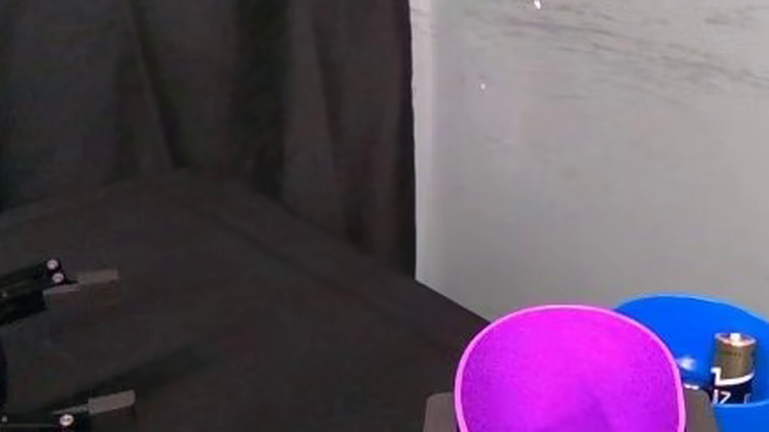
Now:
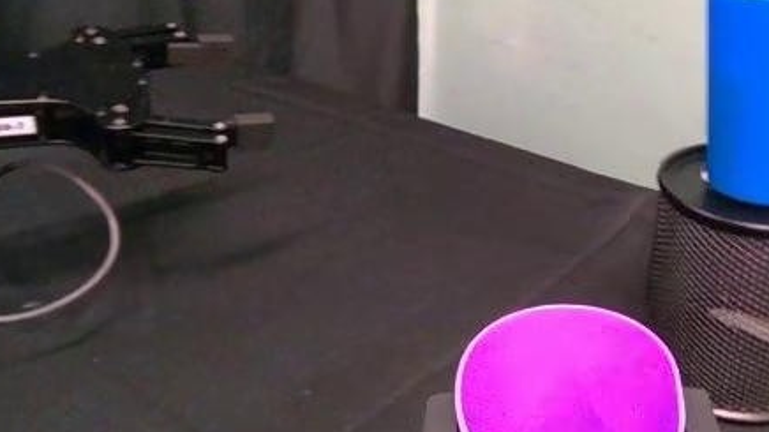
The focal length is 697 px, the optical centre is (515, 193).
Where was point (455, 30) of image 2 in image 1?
[453, 123]
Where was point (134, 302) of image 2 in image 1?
out of view
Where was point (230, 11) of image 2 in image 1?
[213, 121]
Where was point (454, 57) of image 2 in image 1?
[451, 149]
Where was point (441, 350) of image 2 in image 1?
out of view
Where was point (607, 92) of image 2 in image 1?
[604, 203]
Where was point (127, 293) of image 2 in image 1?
out of view
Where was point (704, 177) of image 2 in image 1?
out of view
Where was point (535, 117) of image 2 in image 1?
[532, 218]
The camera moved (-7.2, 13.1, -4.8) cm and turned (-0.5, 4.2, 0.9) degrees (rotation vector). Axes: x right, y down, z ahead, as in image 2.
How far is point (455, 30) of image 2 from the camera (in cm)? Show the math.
Match in image 1: (453, 123)
Lens distortion: small
Without the rotation = (453, 123) rotated by (0.5, -4.2, -0.9) degrees = (400, 118)
Disparity in y = 118 − 30 = 88 px
Pixels from centre = 118 − 193 = -75 px
Depth = (focal length × move down − pixels from centre × move ahead) / disparity = (697 × 13.1 − (-75) × (-4.8)) / 88 = (9130.7 − 360) / 88 = 8770.7 / 88 = 99.7 cm
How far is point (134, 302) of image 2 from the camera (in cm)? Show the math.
Match in image 1: out of view, so can't triangulate
Depth by eye ≈ 36.7 cm
